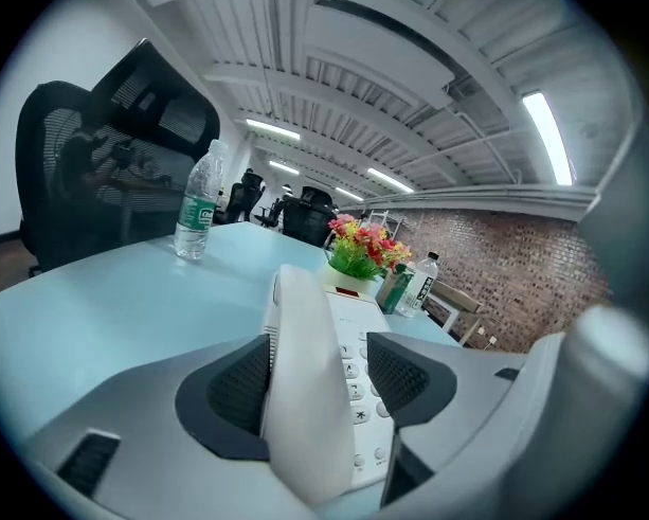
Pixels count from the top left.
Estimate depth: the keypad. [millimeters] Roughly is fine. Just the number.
136
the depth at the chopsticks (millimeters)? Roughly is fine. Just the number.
Not in this picture
